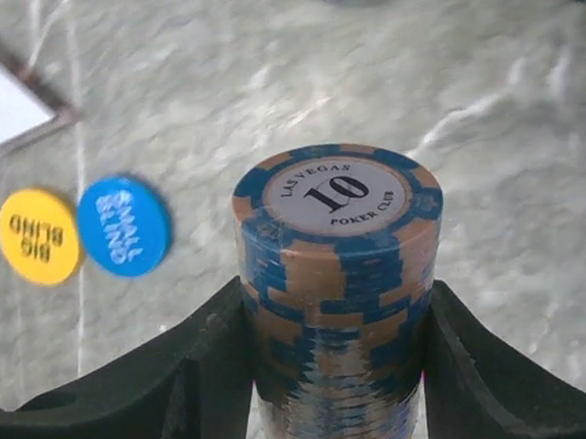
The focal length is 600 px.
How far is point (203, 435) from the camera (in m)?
0.095
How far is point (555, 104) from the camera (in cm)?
22.8
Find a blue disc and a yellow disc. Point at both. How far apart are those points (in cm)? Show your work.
Blue disc: at (124, 221), depth: about 28.5 cm
Yellow disc: at (39, 242), depth: about 30.1 cm
Offset in the image plane: about 5.1 cm
Depth offset = 30.1 - 28.5 = 1.6 cm
Distance = sqrt(offset in the image plane^2 + depth offset^2) = sqrt(5.1^2 + 1.6^2) = 5.3 cm
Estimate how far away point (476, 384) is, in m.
0.081
